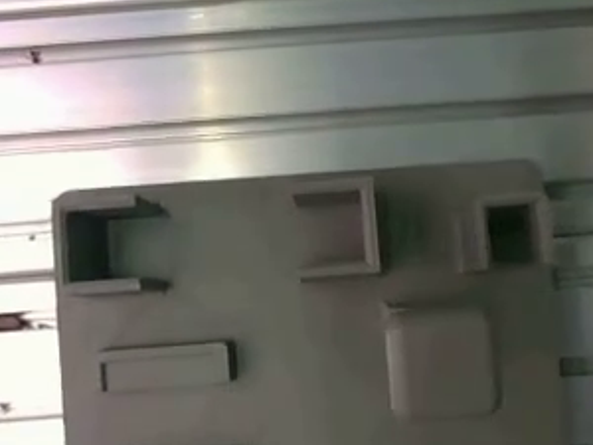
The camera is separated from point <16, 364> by 354 millimeters.
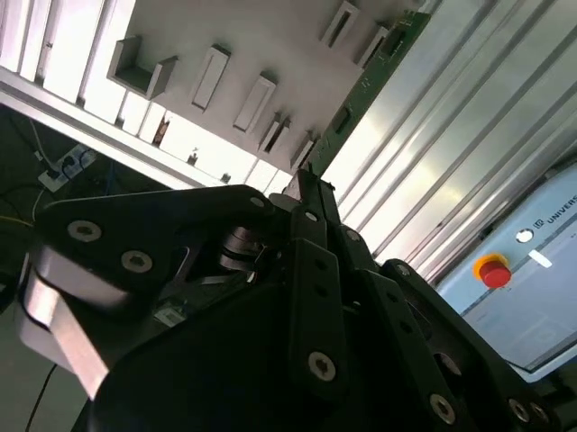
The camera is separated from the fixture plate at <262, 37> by 308 millimeters.
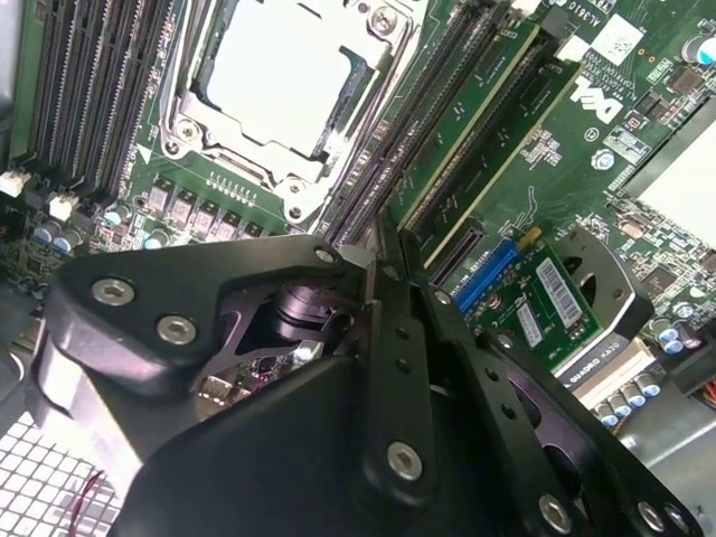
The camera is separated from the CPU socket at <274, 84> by 157 millimeters.
